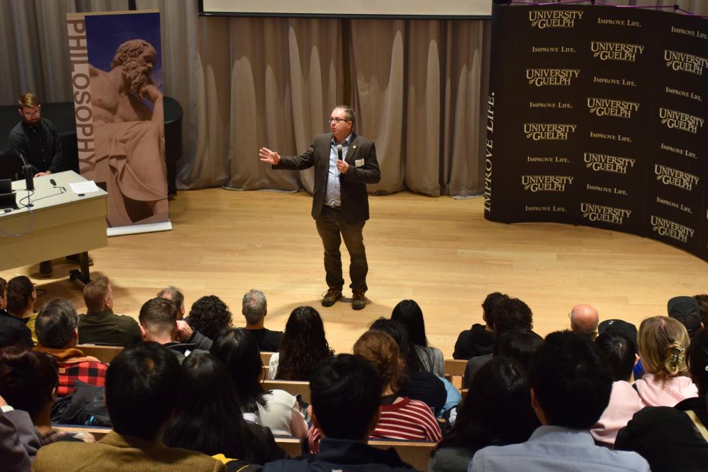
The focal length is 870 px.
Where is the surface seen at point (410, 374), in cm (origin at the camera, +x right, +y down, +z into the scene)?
(25, 62, 388)

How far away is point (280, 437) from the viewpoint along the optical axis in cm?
325

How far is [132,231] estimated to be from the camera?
25.4 feet

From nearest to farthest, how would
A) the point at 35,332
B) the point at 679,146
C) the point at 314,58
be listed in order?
the point at 35,332 → the point at 679,146 → the point at 314,58

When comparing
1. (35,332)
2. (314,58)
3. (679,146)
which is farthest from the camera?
(314,58)

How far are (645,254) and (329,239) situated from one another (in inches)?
111

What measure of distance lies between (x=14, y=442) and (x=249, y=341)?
1.40 metres

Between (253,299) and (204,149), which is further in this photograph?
(204,149)

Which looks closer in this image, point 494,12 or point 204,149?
point 494,12

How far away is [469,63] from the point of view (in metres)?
8.69

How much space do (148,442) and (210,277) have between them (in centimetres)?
494

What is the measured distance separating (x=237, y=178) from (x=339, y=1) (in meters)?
2.14

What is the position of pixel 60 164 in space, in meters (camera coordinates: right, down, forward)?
(-2.38, -0.58, 7.01)

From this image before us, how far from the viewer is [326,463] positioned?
2.17 meters

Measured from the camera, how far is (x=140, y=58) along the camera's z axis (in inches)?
279

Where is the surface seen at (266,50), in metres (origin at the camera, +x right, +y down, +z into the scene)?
(-0.89, -1.90, 8.85)

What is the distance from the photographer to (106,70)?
7.05m

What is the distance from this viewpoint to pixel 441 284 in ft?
22.2

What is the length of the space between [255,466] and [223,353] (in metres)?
0.89

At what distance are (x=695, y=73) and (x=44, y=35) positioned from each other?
20.4ft

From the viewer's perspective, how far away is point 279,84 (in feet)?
29.5

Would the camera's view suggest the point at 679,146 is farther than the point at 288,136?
No

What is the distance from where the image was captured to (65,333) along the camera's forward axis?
3.90m
